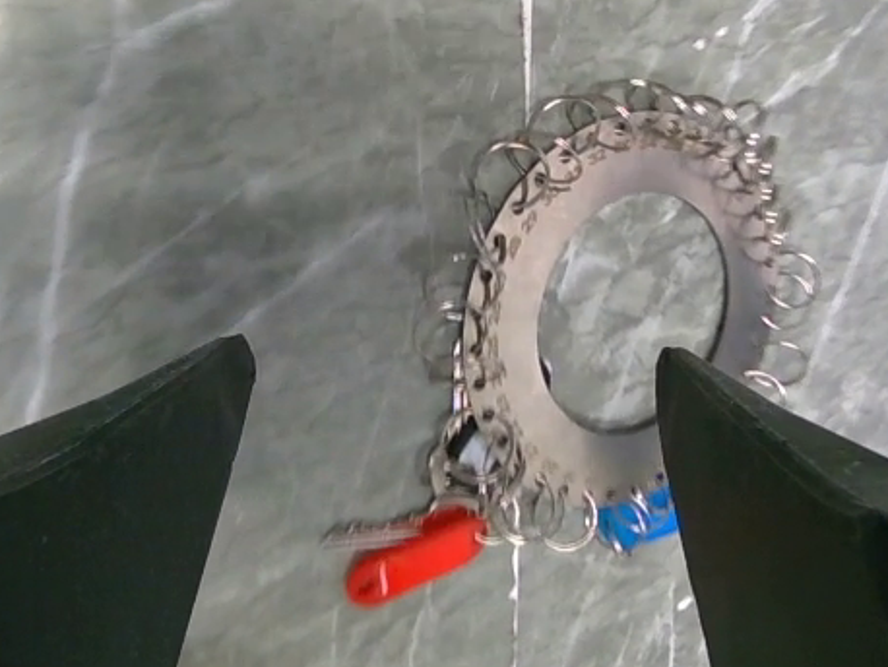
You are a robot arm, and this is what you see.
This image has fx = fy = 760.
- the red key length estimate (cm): 4.8
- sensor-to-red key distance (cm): 24.5
